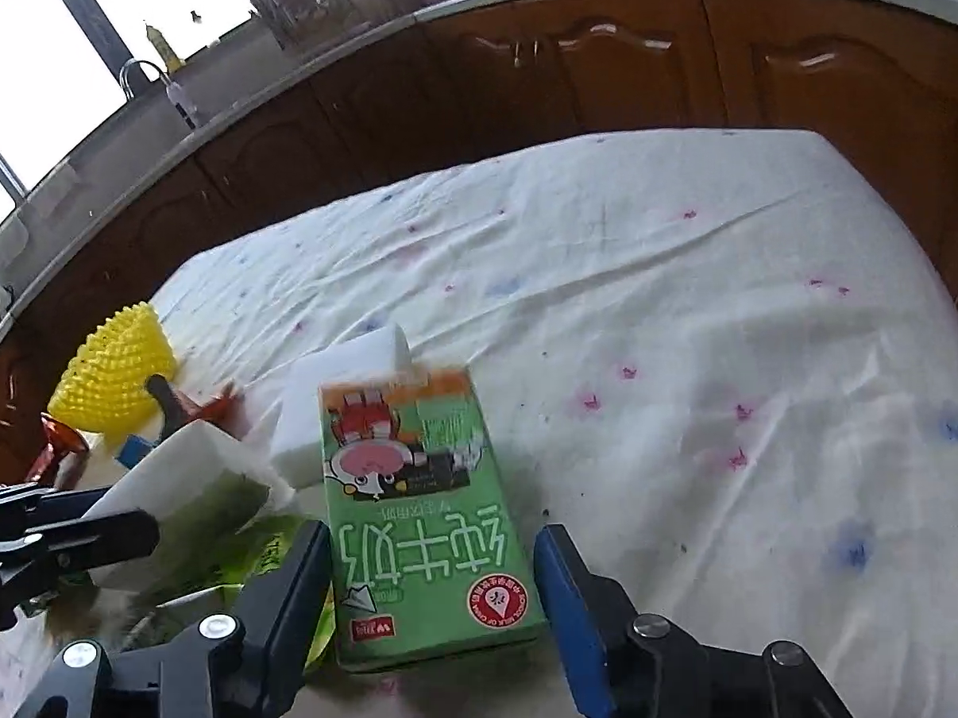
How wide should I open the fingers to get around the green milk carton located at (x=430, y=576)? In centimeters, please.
About 4.4 centimeters across.

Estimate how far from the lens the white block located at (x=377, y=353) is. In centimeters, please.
About 20.7 centimeters from the camera.

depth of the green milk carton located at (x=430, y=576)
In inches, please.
4.3 inches, roughly.

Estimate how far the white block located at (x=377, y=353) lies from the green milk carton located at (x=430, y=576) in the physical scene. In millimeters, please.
About 119 millimeters, straight-line.

